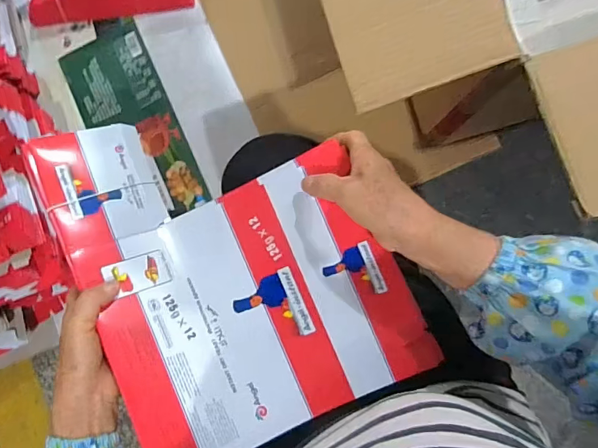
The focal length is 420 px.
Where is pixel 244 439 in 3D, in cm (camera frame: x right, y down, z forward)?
(-5.3, 20.5, 37.6)

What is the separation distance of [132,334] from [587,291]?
362 mm

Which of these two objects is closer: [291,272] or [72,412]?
[72,412]

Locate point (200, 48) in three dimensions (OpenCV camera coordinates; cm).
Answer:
(-20.7, -34.9, 88.2)

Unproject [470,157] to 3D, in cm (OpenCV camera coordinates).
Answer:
(30.5, -11.6, 86.8)

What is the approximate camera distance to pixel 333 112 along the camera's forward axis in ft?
2.731

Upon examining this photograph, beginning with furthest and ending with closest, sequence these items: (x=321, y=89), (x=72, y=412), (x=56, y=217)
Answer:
1. (x=321, y=89)
2. (x=56, y=217)
3. (x=72, y=412)

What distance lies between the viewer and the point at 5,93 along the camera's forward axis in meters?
0.638

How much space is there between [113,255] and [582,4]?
709 millimetres

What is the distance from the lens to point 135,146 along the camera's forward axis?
43.2 centimetres

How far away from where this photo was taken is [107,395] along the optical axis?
0.344 metres

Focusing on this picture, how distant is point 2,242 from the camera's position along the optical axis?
518 mm

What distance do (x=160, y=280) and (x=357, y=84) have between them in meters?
0.329

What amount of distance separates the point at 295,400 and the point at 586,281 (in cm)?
25.6

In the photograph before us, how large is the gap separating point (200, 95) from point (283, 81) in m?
0.166

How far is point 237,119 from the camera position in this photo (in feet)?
2.850

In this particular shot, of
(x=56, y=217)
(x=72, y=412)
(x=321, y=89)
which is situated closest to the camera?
(x=72, y=412)

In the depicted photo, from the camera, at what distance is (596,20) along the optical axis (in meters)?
0.699

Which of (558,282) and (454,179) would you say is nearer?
(558,282)

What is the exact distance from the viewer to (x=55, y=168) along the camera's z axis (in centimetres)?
37.9

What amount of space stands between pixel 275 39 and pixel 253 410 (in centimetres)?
72.2

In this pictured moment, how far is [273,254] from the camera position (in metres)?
0.435

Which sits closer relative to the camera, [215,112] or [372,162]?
[372,162]
